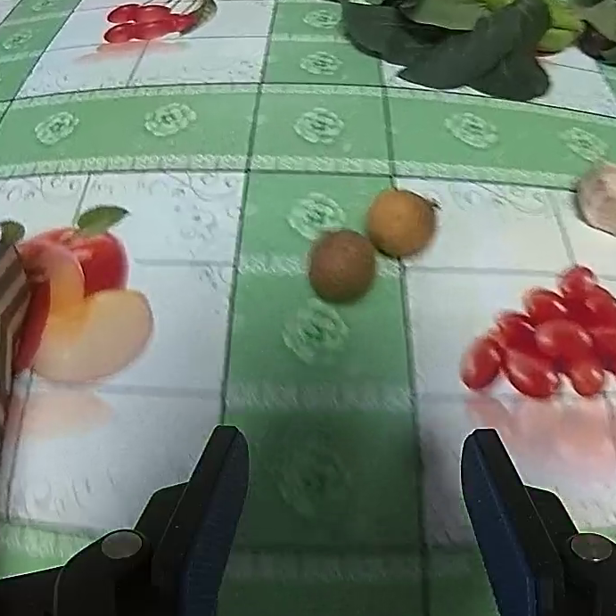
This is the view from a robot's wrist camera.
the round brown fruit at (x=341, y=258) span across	21mm
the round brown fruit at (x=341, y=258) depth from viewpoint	172mm
